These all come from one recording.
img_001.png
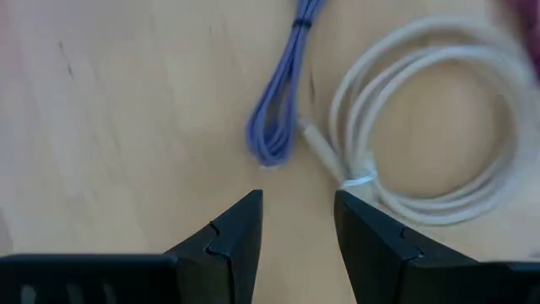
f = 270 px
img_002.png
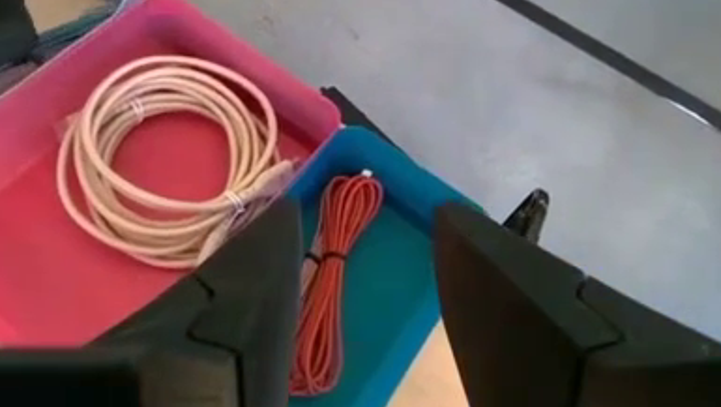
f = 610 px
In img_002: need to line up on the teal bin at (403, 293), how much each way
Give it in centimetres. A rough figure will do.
5 cm to the right and 21 cm down
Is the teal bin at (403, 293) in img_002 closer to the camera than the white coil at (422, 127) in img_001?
No
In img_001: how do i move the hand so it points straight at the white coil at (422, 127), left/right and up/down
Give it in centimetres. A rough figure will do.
10 cm to the right and 1 cm up
